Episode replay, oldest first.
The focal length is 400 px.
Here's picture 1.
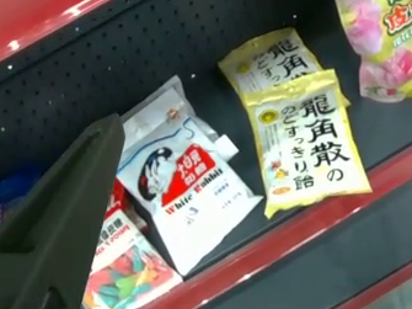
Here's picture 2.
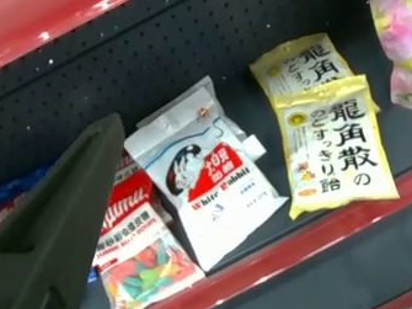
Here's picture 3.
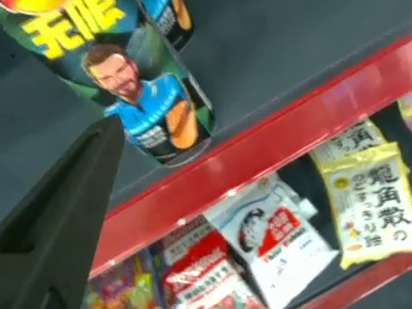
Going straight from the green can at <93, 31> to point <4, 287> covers 6.5 inches.
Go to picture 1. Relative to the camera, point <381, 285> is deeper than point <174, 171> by 9.9 inches.
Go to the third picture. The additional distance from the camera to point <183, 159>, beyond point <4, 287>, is 8.7 inches.
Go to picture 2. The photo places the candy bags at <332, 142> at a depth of 20.2 inches.
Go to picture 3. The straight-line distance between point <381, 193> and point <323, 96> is 15.9 inches.
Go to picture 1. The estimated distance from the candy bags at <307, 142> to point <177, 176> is 6.9 inches.
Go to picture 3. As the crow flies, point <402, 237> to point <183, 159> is 16.9 inches.
